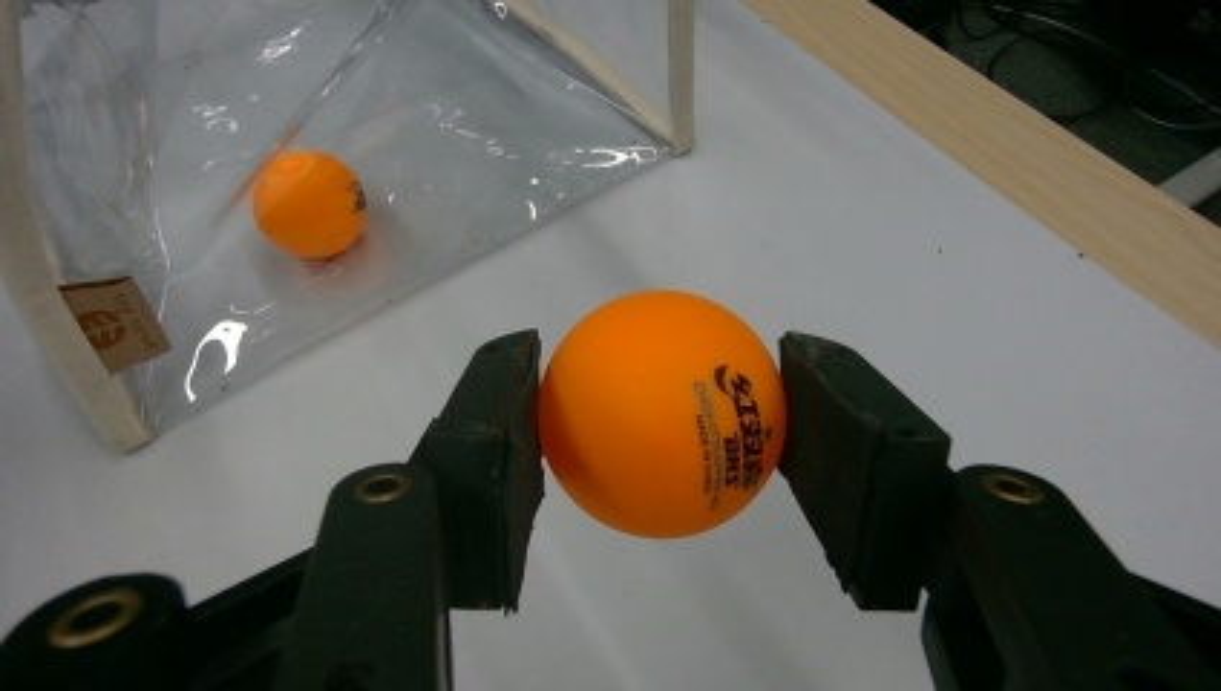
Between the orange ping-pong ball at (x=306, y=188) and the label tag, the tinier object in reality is the label tag.
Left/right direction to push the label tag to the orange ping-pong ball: right.
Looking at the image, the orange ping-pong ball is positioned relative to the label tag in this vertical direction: up.
